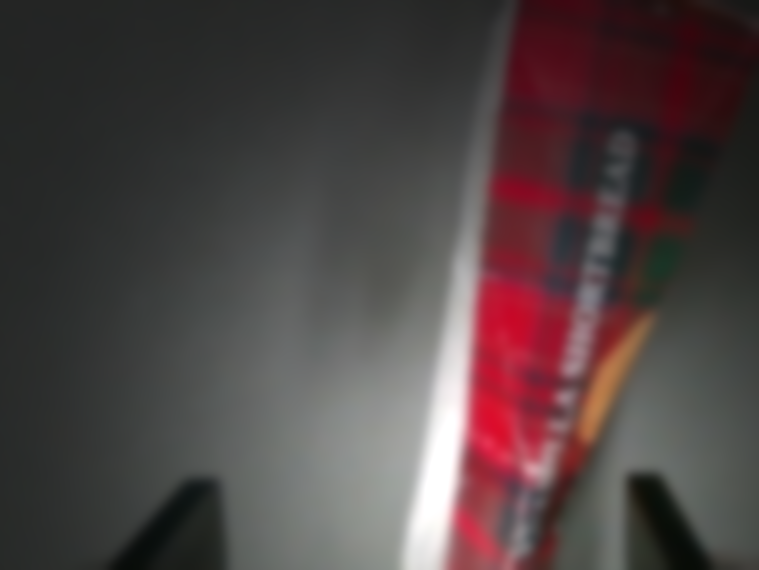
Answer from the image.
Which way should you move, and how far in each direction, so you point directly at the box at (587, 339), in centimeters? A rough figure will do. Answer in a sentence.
Move 3 cm right and 5 cm up to align with the box at (587, 339).
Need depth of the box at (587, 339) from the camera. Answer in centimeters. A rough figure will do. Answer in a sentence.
The camera is 11 cm from the box at (587, 339).
